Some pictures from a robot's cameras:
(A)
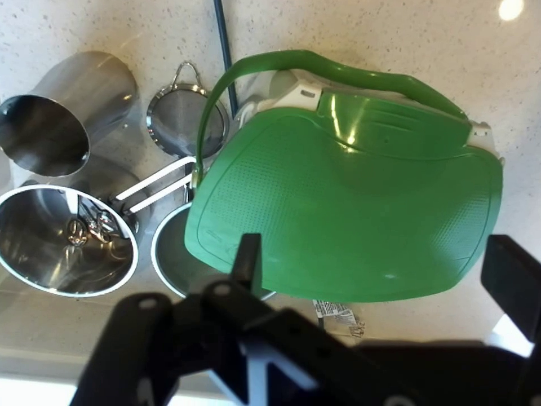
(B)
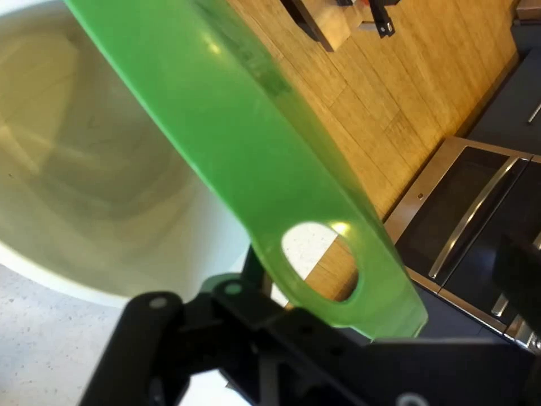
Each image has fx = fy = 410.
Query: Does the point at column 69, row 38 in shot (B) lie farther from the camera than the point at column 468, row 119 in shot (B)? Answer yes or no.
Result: no
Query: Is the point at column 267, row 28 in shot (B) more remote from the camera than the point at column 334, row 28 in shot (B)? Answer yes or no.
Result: yes
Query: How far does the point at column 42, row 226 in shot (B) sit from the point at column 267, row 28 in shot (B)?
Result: 132.3 cm
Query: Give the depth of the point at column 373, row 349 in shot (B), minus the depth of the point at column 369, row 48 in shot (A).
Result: -40.7 cm
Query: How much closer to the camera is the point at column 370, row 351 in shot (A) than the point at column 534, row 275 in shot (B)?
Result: 4.1 cm
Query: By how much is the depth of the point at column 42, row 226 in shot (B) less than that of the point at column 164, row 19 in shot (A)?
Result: 9.6 cm
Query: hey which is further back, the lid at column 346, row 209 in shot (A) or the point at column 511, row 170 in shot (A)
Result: the point at column 511, row 170 in shot (A)
